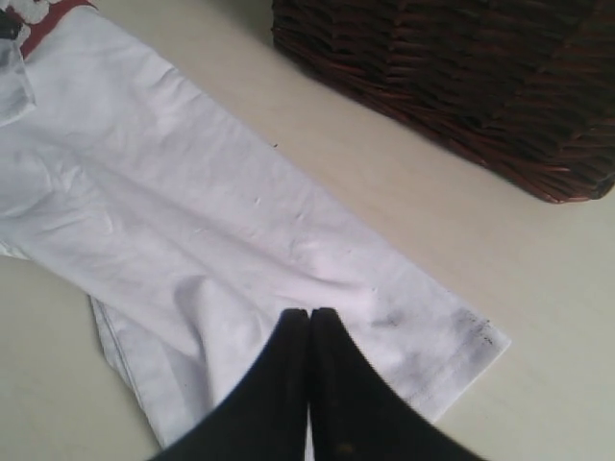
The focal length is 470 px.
Give me the depth of the spot at pixel <184, 80>. Use mm.
Answer:
388 mm
quick check: the spot at pixel <429, 237> or the spot at pixel <383, 421> closer to cam?
Answer:
the spot at pixel <383, 421>
Calculate the distance from the spot at pixel <189, 173> to the spot at pixel <429, 237>. Use mm.
Answer:
187 mm
What's the range from the camera to the spot at pixel <189, 173>, in mm?
Answer:
362 mm
How far off is the spot at pixel <568, 363> from the spot at pixel <207, 199>, in mm?
Answer:
280 mm
Determine whether the spot at pixel <568, 363> is located at a distance greater than 420 mm from the camera.
Answer:
nope
Estimate the distance between the camera and the spot at pixel <207, 199>. Use mm.
Answer:
355 mm
